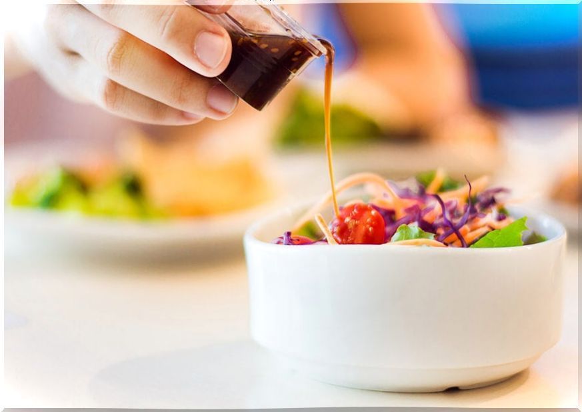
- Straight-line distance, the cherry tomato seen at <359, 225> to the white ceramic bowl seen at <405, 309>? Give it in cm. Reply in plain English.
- About 4.4 centimetres, straight-line.
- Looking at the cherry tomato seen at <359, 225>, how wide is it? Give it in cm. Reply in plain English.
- About 2.0 centimetres.
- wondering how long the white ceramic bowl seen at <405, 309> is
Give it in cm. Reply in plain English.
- I'd say 11.4 centimetres.
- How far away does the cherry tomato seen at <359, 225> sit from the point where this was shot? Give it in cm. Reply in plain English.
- About 45.4 centimetres from the camera.
